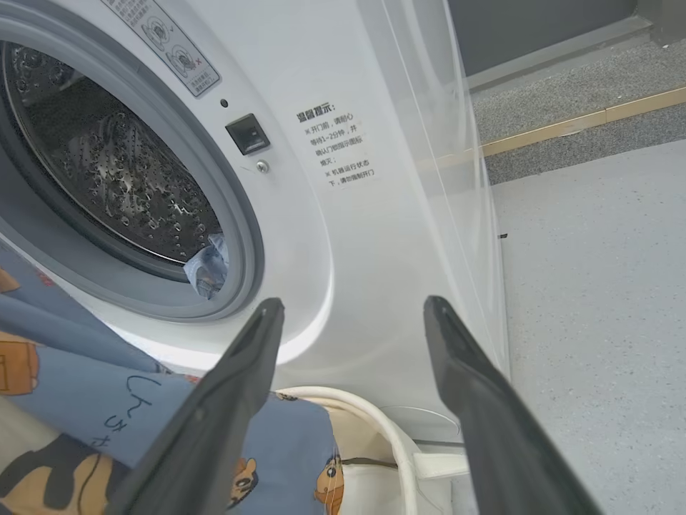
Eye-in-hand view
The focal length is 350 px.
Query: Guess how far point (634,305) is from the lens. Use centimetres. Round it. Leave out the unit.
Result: 56
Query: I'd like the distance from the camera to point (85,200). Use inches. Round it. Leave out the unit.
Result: 20
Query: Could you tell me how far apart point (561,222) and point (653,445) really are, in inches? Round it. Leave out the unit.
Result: 19
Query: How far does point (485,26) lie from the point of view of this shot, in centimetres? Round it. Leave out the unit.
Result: 107
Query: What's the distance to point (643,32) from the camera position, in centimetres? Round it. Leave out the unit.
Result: 93
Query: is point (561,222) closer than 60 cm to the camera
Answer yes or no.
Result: no
